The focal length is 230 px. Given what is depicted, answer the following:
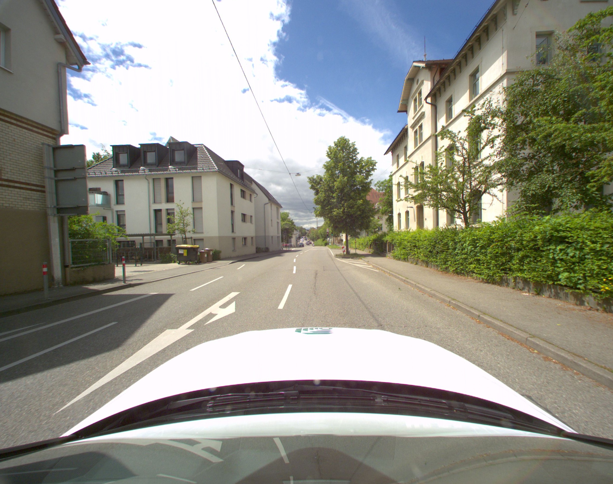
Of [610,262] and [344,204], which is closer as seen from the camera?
[610,262]

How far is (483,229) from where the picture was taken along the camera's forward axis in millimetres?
6956

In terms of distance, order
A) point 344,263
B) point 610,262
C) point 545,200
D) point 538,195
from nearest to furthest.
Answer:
point 610,262
point 538,195
point 545,200
point 344,263

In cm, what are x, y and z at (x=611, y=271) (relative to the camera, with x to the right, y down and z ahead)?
(503, 51, 384)

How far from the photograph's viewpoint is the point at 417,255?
1214 cm

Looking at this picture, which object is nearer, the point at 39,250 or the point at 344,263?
the point at 39,250

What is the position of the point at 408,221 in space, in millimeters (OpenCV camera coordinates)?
(11096, -2166, 26005)

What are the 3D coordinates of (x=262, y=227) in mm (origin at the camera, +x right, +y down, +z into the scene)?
(-7963, -2164, 37883)

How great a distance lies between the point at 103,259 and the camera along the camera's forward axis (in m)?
9.62

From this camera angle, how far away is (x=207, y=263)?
1667cm

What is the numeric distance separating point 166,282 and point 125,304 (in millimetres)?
3451

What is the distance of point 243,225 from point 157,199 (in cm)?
885

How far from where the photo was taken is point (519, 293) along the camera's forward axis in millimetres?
5413

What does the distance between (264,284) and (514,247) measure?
735 centimetres

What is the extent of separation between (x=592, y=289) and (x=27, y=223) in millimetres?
14216

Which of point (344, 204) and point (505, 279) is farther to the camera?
point (344, 204)

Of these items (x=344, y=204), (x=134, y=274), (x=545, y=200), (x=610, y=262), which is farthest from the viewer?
(x=344, y=204)

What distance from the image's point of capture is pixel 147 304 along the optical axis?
583cm

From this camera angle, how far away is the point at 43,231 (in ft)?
24.2

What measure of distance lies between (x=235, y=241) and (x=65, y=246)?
17067 millimetres

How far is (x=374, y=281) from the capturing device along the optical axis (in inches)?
331

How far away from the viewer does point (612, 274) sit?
381cm

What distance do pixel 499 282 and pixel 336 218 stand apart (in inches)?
564
